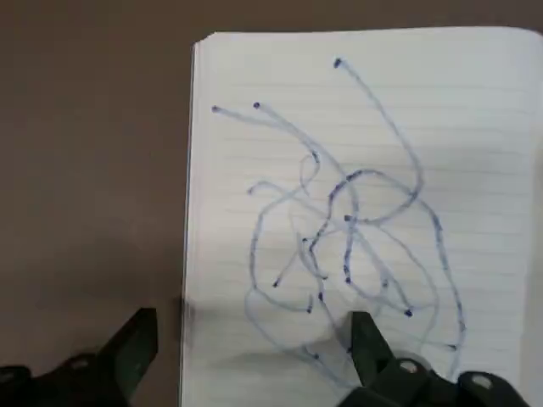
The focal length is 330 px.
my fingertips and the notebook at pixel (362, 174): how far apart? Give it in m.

0.081

